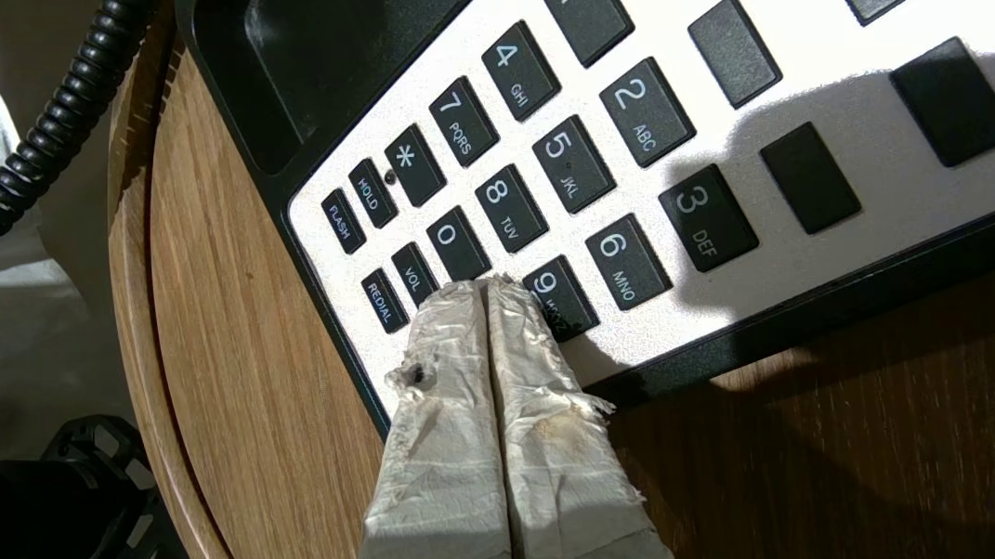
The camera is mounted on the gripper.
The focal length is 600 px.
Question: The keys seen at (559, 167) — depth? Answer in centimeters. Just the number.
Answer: 11

